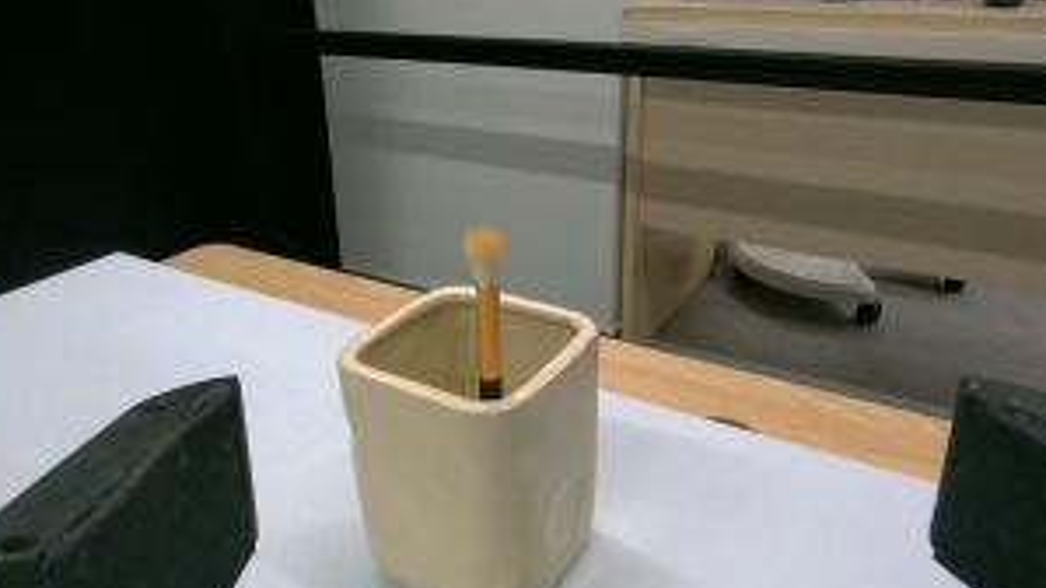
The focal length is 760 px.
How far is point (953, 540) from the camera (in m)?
0.087
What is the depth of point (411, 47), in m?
1.261
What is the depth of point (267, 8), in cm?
144.3
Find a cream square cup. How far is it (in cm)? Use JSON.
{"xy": [477, 470], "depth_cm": 25.5}
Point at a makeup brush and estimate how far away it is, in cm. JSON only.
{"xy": [484, 239], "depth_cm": 21.6}
